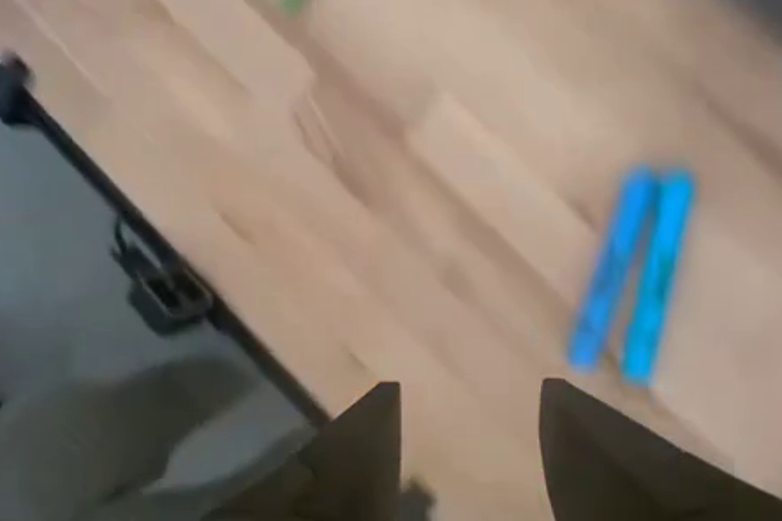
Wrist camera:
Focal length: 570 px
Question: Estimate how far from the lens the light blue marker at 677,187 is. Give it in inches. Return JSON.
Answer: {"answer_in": 11.9}

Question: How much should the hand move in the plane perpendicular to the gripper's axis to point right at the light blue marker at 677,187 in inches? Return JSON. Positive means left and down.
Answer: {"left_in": -5.0, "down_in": -0.3}

